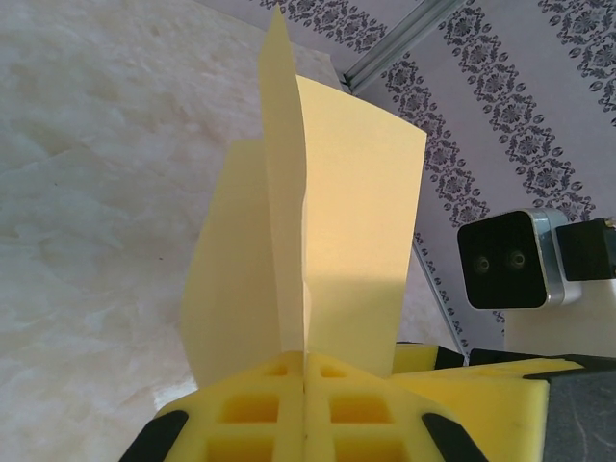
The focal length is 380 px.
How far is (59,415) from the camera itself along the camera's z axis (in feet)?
0.775

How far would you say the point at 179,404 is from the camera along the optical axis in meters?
0.066

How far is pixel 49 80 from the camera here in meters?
0.323

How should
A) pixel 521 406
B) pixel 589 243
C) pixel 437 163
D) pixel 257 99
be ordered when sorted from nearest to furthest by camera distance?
pixel 521 406 < pixel 589 243 < pixel 257 99 < pixel 437 163

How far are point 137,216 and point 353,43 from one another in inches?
22.17

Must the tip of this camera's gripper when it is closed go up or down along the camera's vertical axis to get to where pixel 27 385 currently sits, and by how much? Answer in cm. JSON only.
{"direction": "down", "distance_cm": 6.0}

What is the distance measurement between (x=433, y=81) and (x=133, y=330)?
2.146ft

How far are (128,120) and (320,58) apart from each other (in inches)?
17.52

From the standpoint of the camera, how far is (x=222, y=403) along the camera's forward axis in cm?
6.9

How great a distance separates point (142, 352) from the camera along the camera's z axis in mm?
285

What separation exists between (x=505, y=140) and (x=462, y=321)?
1.067 feet

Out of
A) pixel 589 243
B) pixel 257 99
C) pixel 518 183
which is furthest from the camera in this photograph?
pixel 518 183

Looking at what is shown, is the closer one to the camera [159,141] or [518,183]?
[159,141]

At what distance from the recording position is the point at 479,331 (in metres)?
0.670

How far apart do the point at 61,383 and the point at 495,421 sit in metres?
0.264

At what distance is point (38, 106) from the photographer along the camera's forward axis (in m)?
0.308

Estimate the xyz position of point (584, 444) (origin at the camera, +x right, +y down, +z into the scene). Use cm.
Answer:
(6.3, 4.7, 8.3)

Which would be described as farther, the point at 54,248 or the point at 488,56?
the point at 488,56

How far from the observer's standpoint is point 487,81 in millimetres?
631

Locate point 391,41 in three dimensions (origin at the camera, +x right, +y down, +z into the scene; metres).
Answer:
(0.170, -0.365, 0.714)

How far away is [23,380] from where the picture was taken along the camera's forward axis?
232 millimetres

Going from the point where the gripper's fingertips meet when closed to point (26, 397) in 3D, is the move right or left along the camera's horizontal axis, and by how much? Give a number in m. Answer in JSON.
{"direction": "left", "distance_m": 0.170}

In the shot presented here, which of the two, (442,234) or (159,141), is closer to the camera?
(159,141)

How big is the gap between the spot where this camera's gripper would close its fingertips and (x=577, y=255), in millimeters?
115

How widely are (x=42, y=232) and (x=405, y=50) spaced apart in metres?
0.686

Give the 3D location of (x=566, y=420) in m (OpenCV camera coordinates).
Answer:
(0.058, 0.040, 0.081)

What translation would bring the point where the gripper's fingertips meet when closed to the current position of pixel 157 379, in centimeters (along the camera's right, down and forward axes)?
(-10.9, 7.5, 18.9)
